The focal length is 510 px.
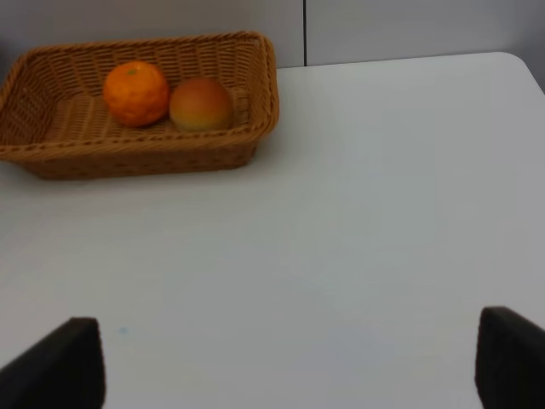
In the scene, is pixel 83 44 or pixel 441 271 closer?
pixel 441 271

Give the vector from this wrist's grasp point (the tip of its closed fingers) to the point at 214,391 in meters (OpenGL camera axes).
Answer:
(-0.048, -0.107, -0.269)

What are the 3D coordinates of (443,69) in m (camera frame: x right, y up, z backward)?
(0.218, 0.175, -0.656)

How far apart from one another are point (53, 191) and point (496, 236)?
448 mm

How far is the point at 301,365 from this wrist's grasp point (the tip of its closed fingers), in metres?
0.29

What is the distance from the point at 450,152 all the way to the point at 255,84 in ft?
0.75

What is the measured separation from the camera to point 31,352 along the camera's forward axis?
9.9 centimetres

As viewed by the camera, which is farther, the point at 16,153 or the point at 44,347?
the point at 16,153

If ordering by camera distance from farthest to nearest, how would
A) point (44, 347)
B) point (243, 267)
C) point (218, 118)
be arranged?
1. point (218, 118)
2. point (243, 267)
3. point (44, 347)

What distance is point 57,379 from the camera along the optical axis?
3.85 inches

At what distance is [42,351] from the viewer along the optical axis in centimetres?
9.9

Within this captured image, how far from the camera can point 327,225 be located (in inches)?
19.41

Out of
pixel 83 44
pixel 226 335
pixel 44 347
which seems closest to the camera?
pixel 44 347

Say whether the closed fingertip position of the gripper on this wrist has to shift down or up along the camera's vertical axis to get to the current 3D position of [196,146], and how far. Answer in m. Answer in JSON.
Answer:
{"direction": "up", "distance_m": 0.088}

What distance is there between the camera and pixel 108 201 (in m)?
0.54

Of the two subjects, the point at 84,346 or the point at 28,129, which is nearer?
the point at 84,346

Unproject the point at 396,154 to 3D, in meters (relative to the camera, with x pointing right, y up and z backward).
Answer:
(0.135, 0.057, -0.554)

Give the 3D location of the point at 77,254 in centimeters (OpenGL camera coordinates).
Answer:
(-18.4, -4.4, -49.1)

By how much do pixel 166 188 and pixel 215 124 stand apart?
86 millimetres

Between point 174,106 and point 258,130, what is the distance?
120 millimetres

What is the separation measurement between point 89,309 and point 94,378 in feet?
1.17

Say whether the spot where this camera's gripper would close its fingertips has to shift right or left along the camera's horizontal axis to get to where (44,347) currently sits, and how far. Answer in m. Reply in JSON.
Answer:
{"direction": "left", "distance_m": 0.048}

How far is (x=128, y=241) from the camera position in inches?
19.58

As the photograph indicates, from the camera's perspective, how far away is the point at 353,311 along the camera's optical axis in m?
0.43

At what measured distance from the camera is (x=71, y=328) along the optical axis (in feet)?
0.36

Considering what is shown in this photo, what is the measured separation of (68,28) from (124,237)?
29.5cm

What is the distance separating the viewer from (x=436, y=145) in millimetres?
560
